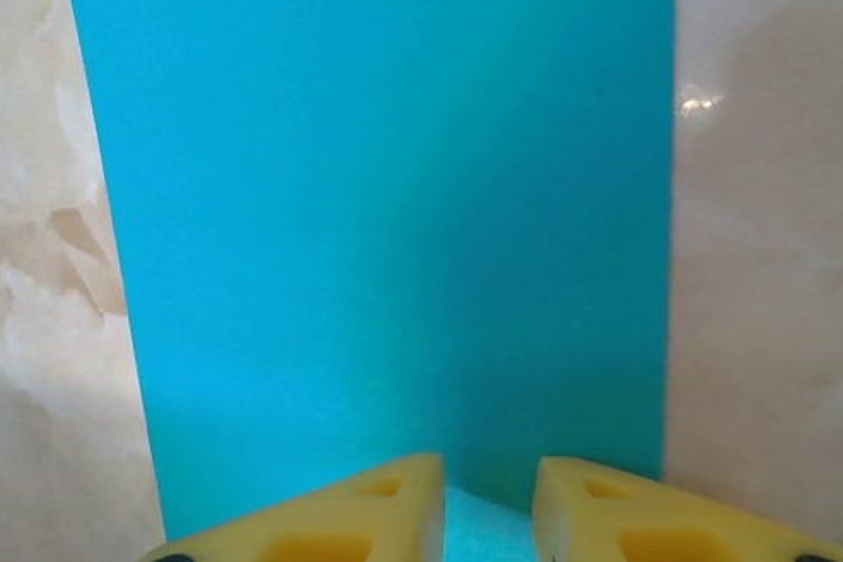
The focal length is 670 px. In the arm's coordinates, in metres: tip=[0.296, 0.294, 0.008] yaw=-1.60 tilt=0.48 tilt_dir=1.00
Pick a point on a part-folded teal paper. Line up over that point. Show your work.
Part-folded teal paper: at (381, 91)
Where the gripper would land: (503, 478)
Offset right in the image ≈ -0.017 m
Offset up in the image ≈ 0.054 m
Image right, in the arm's axes = (cos(yaw), sin(yaw)) = (cos(-1.60), sin(-1.60)) = (-0.029, -1.000)
Image up, in the arm's axes = (-sin(yaw), cos(yaw)) = (1.000, -0.029)
Move = offset right × image right + offset up × image up = -0.017 × (-0.029, -1.000) + 0.054 × (1.000, -0.029) = (0.054, 0.015) m
Target = tip + move = (0.296, 0.294) + (0.054, 0.015) = (0.350, 0.309) m
Length of the move = √(0.054² + 0.015²) = 0.056 m
Already lined up (within 0.02 m)? 0.056 ≥ 0.02, so no
